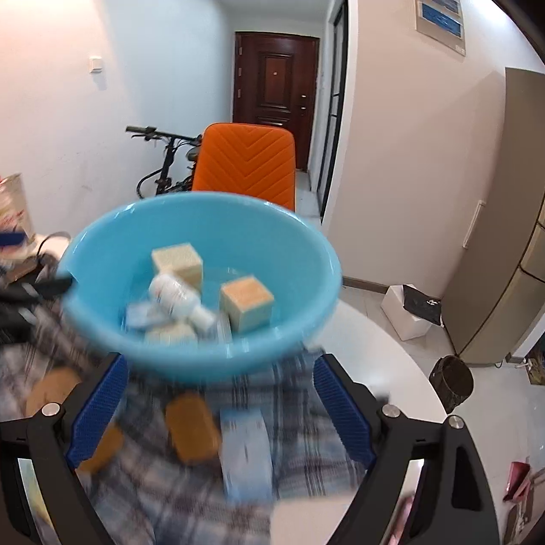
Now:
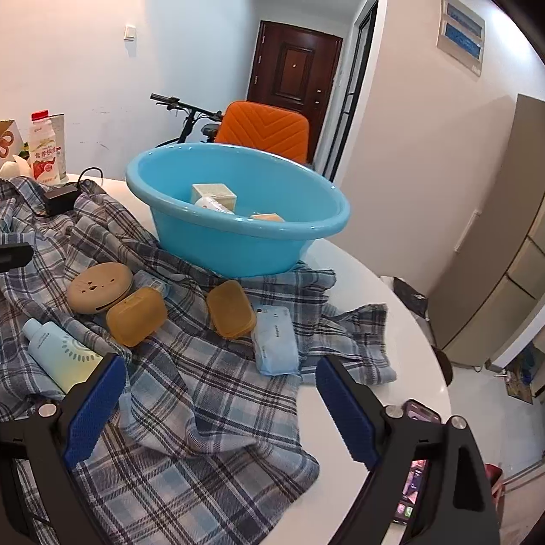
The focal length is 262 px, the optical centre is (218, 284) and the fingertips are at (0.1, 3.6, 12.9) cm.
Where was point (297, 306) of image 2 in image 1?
[277, 406]
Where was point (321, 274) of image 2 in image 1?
[308, 360]
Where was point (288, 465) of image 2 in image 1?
out of view
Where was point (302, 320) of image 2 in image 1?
[284, 422]
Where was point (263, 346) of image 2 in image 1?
[228, 474]
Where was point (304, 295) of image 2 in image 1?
[285, 393]
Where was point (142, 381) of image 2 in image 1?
[103, 508]
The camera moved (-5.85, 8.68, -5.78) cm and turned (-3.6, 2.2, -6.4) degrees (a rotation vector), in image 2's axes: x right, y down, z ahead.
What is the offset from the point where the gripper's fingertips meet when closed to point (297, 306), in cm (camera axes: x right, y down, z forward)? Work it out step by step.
In image 1: (277, 406)
Lens distortion: too large to triangulate
Depth ≈ 30.7 cm
Right of the camera ≈ 9.6 cm
Down from the camera ≈ 2.7 cm
Offset = (right, down, depth) − fingertips = (9.6, 2.7, 30.7) − (0.1, 3.6, 12.9) = (9.5, -0.9, 17.8) cm
Between the fingers? no
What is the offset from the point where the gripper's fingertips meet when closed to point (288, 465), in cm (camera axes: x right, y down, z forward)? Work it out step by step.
In image 1: out of view, so can't triangulate
Depth ≈ 15.7 cm
Right of the camera ≈ 5.2 cm
Down from the camera ≈ 13.5 cm
Offset = (right, down, depth) − fingertips = (5.2, 13.5, 15.7) − (0.1, 3.6, 12.9) = (5.1, 9.9, 2.8) cm
Between the fingers? no
